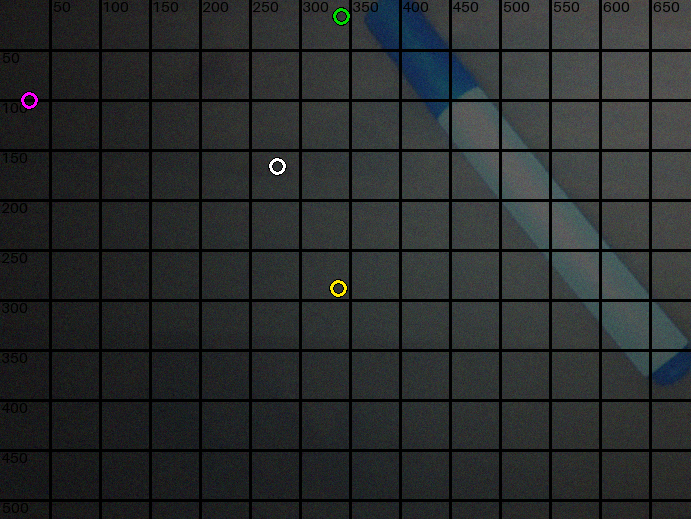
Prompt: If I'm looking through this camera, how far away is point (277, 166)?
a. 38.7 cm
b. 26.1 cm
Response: a.

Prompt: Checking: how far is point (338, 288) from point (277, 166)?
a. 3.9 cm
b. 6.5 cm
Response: a.

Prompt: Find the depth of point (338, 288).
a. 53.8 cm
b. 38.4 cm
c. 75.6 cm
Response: b.

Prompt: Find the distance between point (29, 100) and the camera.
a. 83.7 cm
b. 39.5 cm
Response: b.

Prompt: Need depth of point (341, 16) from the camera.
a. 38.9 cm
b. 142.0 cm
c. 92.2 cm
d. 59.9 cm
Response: a.

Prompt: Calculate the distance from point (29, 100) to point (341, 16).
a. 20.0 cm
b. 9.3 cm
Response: b.

